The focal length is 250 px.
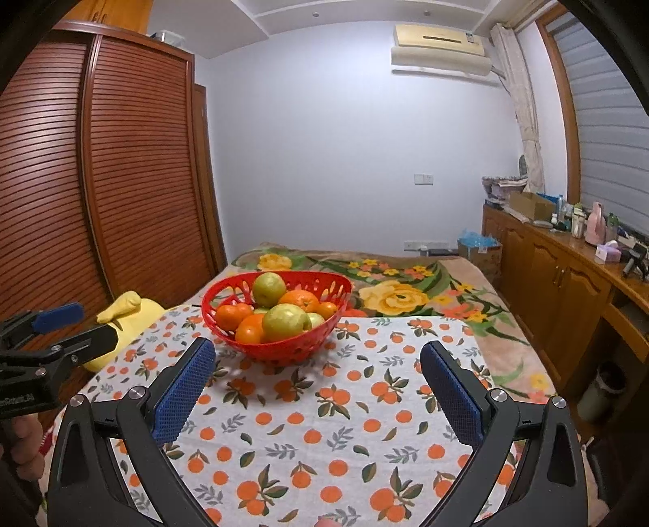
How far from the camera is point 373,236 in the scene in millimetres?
2259

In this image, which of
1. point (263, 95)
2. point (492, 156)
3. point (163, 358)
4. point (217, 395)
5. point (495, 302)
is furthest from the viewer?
point (263, 95)

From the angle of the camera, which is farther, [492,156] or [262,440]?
[492,156]

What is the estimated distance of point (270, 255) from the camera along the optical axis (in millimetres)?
1491

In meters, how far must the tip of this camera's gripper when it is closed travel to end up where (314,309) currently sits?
0.277

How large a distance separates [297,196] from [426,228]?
1.238 meters

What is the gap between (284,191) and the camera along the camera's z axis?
2.242 m

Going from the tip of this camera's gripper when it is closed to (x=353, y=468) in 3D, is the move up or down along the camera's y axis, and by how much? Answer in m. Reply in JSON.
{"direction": "down", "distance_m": 0.178}

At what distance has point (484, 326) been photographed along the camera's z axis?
761 millimetres

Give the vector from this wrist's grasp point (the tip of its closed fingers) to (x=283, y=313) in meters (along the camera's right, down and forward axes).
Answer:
(-0.045, 0.020, 0.179)

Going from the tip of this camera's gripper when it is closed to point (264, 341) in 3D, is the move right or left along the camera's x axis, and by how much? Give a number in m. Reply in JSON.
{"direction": "left", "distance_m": 0.077}

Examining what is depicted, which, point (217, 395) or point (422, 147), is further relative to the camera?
point (422, 147)

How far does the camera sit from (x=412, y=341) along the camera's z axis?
15.52 inches

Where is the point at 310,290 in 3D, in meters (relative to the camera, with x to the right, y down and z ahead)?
(-0.014, 0.042, 0.486)

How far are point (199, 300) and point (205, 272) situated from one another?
16.47 inches

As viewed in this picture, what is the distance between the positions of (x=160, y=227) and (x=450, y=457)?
129.6 centimetres

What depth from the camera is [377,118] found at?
71.39 inches

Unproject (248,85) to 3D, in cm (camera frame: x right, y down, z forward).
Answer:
(-67.3, -176.1, 184.7)

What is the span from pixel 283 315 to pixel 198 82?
9.168 feet

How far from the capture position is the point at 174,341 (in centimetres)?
43.6

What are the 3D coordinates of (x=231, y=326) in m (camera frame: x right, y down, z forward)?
(-0.136, 0.090, 0.369)

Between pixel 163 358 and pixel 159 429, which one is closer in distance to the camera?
pixel 159 429

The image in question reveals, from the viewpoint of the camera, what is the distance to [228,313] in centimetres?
37.0

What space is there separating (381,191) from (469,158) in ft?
2.949

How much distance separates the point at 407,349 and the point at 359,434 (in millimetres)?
178

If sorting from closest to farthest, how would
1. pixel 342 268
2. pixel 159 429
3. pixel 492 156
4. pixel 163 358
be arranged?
1. pixel 159 429
2. pixel 163 358
3. pixel 342 268
4. pixel 492 156

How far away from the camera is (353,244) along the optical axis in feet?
7.663
